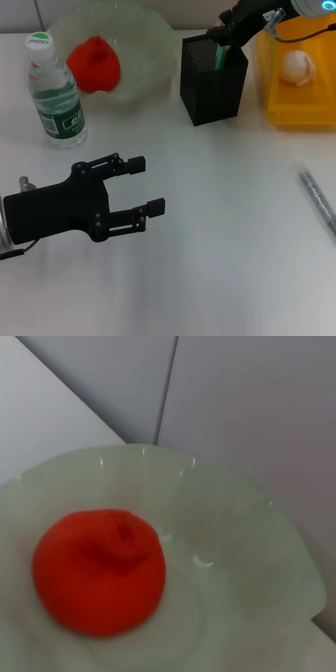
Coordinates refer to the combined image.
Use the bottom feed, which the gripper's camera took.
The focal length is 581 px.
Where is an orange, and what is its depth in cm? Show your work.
Position in the image: (100, 571)
Edge pixels: (33, 583), (165, 564)
Size in the image = sqrt((165 - 33)^2 + (583 - 564)^2) = 133 px
Physical size ≈ 8.4 cm
Depth = focal length * physical size / size in the image = 581 * 8.4 / 133 = 36.7 cm
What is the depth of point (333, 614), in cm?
41.4
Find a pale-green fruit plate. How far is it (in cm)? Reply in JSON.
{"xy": [252, 567], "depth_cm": 40.0}
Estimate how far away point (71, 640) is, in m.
0.361
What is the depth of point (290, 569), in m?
0.381
